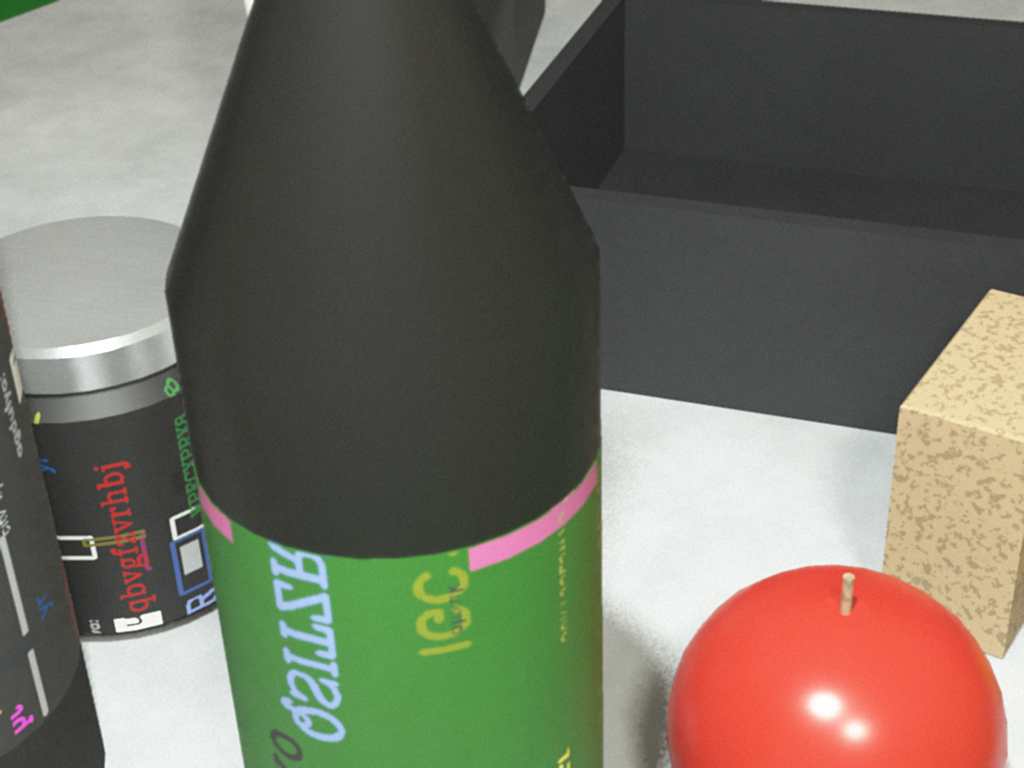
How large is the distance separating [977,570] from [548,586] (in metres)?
0.205

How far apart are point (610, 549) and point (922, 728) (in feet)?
0.554

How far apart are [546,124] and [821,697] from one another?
1.072 feet

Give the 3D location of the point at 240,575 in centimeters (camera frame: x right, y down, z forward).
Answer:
(-4.8, 3.4, 29.7)

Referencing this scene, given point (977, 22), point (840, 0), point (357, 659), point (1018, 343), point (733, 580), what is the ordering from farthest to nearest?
point (840, 0) > point (977, 22) > point (733, 580) > point (1018, 343) > point (357, 659)

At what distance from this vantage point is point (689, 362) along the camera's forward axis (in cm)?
57.9

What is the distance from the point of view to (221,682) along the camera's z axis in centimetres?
47.5

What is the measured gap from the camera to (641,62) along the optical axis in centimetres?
73.6

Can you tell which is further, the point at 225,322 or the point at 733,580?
the point at 733,580

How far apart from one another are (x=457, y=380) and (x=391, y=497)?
0.024 m

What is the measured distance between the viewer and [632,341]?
1.910ft

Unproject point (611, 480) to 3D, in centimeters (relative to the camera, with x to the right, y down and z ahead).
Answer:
(3.3, 3.2, 55.1)

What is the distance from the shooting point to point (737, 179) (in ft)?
2.393

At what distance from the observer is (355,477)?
271 mm

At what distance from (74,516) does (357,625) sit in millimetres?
198

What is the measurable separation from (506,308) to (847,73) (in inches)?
18.88

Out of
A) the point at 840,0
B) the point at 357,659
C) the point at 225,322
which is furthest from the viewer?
the point at 840,0

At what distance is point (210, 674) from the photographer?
0.478m

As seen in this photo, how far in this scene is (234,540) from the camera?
11.52 inches

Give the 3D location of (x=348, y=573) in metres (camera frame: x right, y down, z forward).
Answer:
(-0.028, 0.032, 0.282)

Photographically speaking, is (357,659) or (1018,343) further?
(1018,343)

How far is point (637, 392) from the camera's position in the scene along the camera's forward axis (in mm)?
593
